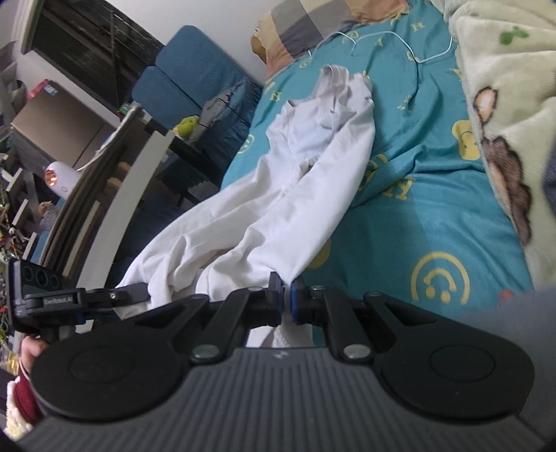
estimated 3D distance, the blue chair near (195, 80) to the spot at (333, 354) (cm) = 169
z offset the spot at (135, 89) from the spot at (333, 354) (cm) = 136
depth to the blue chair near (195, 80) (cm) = 139
